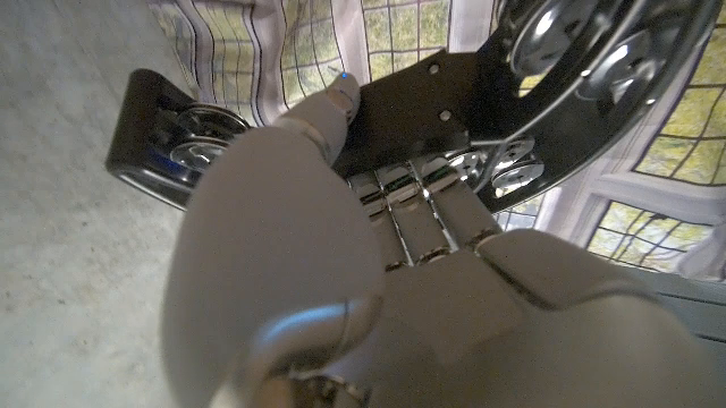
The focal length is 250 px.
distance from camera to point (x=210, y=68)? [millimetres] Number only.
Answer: 728
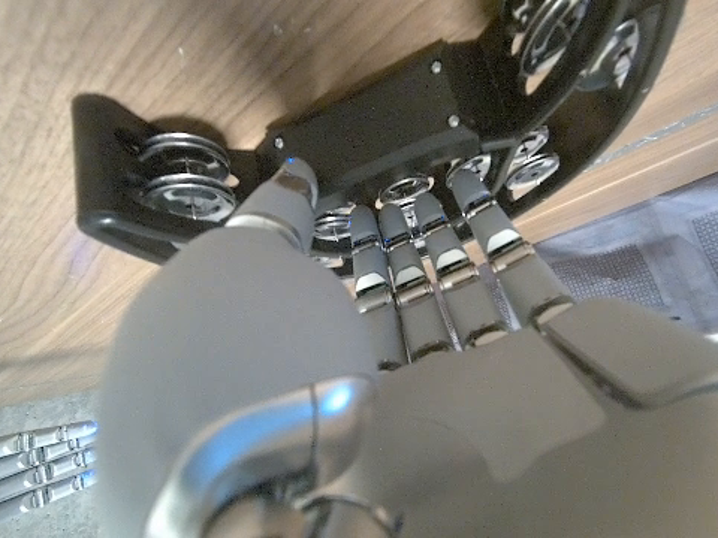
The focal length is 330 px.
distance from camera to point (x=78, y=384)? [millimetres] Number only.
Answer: 721
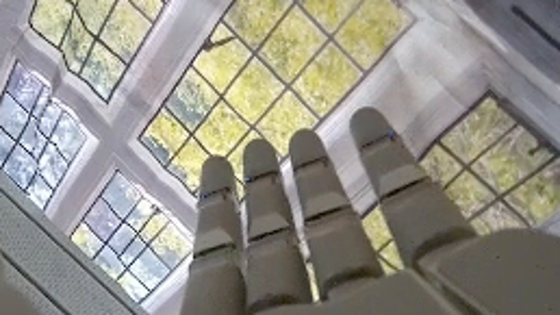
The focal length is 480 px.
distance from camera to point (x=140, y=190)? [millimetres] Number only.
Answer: 714
